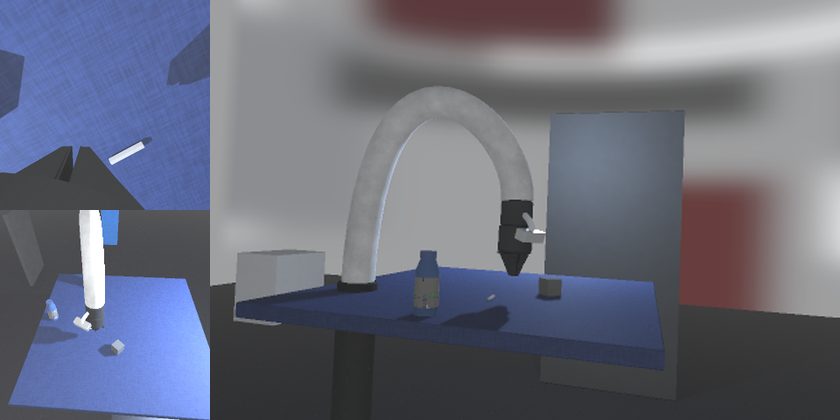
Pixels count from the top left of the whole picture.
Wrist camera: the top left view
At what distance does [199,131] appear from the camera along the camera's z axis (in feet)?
0.484

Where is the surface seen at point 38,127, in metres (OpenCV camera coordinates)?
(-0.060, 0.020, 0.144)

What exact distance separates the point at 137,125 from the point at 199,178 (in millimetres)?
91

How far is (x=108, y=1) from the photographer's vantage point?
0.382 ft

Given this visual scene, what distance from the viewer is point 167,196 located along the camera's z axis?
0.169 m

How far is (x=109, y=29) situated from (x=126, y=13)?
1.8 centimetres

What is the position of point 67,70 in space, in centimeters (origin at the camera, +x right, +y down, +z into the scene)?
(-3.1, -2.9, 13.0)

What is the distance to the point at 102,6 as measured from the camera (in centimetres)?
11.7

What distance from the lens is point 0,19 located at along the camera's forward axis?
0.119m

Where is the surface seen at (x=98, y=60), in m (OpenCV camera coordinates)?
(-0.005, -0.036, 0.128)

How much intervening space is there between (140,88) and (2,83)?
116 mm

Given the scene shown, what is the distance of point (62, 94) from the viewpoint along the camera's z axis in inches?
5.34

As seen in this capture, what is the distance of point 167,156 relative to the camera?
155mm

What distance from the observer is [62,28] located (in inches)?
4.77

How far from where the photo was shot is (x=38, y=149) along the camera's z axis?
15.0 cm
